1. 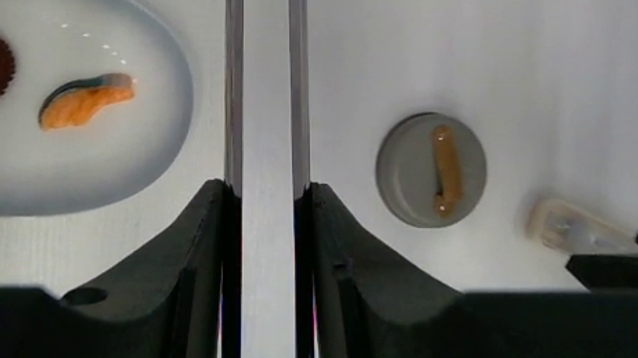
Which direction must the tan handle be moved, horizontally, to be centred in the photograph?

left

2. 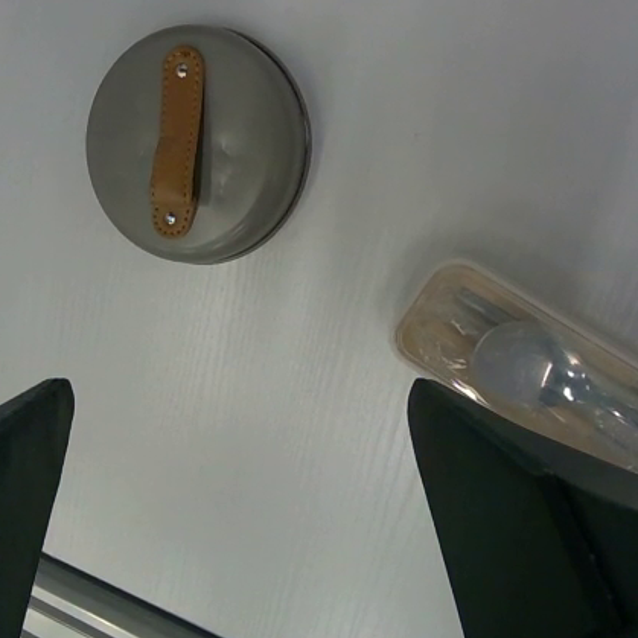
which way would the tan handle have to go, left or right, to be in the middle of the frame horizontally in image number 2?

right

